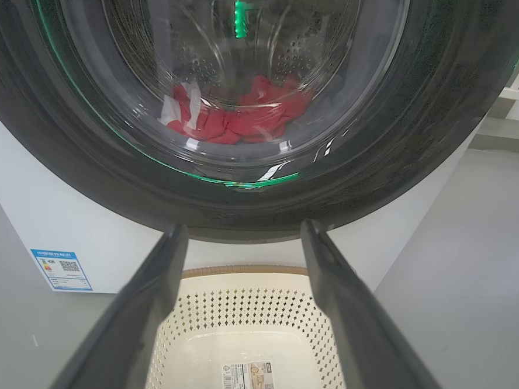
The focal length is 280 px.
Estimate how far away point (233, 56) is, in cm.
34.4
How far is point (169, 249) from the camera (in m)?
0.089
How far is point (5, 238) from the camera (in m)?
0.621
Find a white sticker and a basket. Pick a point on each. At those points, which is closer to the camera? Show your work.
White sticker: pixel (247, 377), depth ≈ 45.5 cm
Basket: pixel (247, 327), depth ≈ 51.2 cm
Comparison: 45.5 < 51.2
Answer: white sticker
